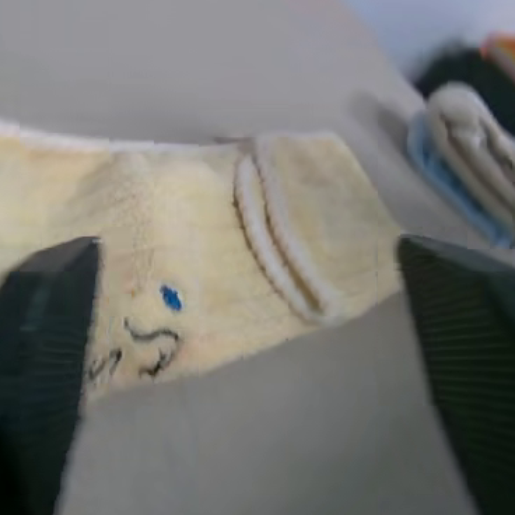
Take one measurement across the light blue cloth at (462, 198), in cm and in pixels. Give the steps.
Actual span ≈ 15.0 cm
Endpoints: (409, 126), (496, 245)
Apparent span = sqrt((496 - 409)^2 + (245 - 126)^2) = 147 px
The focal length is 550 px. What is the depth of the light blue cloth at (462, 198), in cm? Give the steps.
Distance = focal length * actual span / apparent span = 550 * 15.0 / 147 = 56.1 cm
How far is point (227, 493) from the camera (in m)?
0.183
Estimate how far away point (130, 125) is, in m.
0.292
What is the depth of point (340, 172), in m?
0.378
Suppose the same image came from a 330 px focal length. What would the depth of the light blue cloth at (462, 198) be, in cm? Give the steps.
Distance = focal length * actual span / apparent span = 330 * 15.0 / 147 = 33.7 cm
